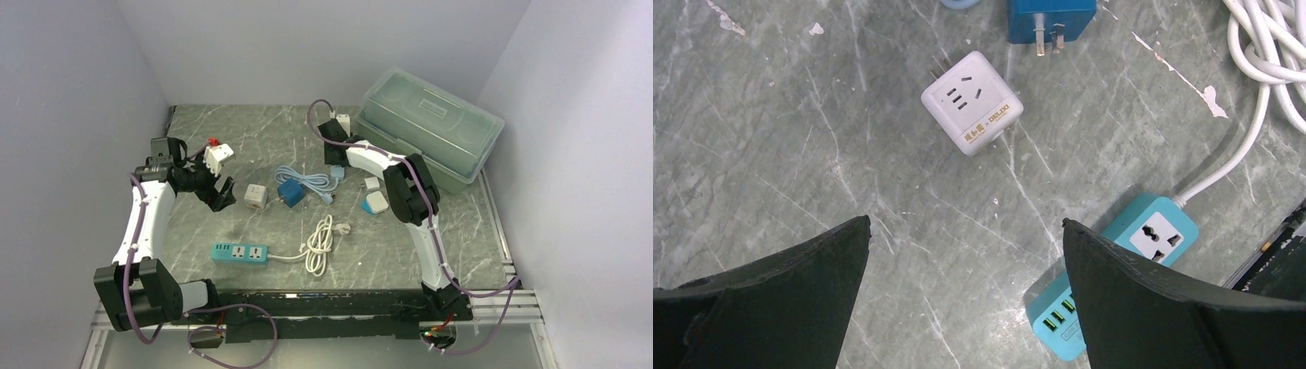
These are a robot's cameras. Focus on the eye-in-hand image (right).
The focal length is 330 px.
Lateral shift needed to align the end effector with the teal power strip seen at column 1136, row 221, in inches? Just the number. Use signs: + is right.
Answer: +5.3
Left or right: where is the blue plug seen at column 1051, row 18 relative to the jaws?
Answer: right
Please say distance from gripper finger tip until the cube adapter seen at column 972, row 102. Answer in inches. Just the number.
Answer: 4.7
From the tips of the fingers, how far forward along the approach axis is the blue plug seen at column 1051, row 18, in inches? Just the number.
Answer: 6.7
